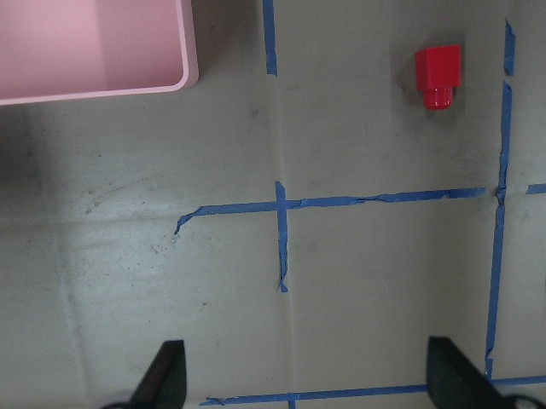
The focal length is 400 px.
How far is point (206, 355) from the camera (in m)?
0.469
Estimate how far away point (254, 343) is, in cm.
46.6
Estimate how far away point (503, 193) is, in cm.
42.7
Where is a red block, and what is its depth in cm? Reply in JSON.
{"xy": [438, 69], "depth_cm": 36.7}
